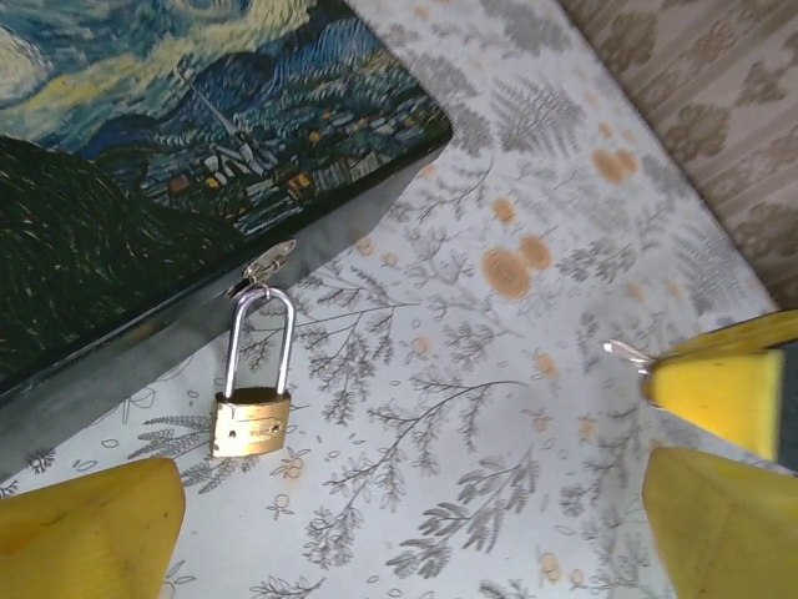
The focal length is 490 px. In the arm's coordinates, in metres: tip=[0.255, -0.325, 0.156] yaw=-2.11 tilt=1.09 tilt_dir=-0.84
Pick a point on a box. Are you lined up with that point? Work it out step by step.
Box: at (208, 137)
Going straight down, the gripper lands at: (249, 542)
Offset right in the image ≈ -0.053 m
Offset up in the image ≈ 0.113 m
Image right, in the arm's axes = (cos(yaw), sin(yaw)) = (cos(-2.11), sin(-2.11)) = (-0.513, -0.858)
Image up, in the arm's axes = (-sin(yaw), cos(yaw)) = (0.858, -0.513)
Move = offset right · image right + offset up · image up = -0.053 · (-0.513, -0.858) + 0.113 · (0.858, -0.513) = (0.124, -0.012) m
Target = tip + move = (0.255, -0.325) + (0.124, -0.012) = (0.379, -0.337) m
Length of the move = √(0.124² + (-0.012)²) = 0.125 m
Lined up (within 0.02 m)? 0.125 ≥ 0.02, so no
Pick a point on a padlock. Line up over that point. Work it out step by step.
Padlock: at (251, 414)
Going straight down, the gripper lands at: (249, 542)
Offset right in the image ≈ -0.012 m
Offset up in the image ≈ 0.043 m
Image right, in the arm's axes = (cos(yaw), sin(yaw)) = (cos(-2.11), sin(-2.11)) = (-0.513, -0.858)
Image up, in the arm's axes = (-sin(yaw), cos(yaw)) = (0.858, -0.513)
Move = offset right · image right + offset up · image up = -0.012 · (-0.513, -0.858) + 0.043 · (0.858, -0.513) = (0.043, -0.012) m
Target = tip + move = (0.255, -0.325) + (0.043, -0.012) = (0.298, -0.337) m
Length of the move = √(0.043² + (-0.012)²) = 0.045 m
Lined up before moving (within 0.02 m)? 0.045 ≥ 0.02, so no
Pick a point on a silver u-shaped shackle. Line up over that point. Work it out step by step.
Silver u-shaped shackle: at (262, 292)
Going straight down, the gripper lands at: (249, 542)
Offset right in the image ≈ -0.022 m (measured parallel to the ground, though from here the point appears right of the landing spot)
Offset up in the image ≈ 0.077 m
Image right, in the arm's axes = (cos(yaw), sin(yaw)) = (cos(-2.11), sin(-2.11)) = (-0.513, -0.858)
Image up, in the arm's axes = (-sin(yaw), cos(yaw)) = (0.858, -0.513)
Move = offset right · image right + offset up · image up = -0.022 · (-0.513, -0.858) + 0.077 · (0.858, -0.513) = (0.077, -0.021) m
Target = tip + move = (0.255, -0.325) + (0.077, -0.021) = (0.332, -0.346) m
Length of the move = √(0.077² + (-0.021)²) = 0.080 m
Lined up before moving (within 0.02 m)? 0.080 ≥ 0.02, so no
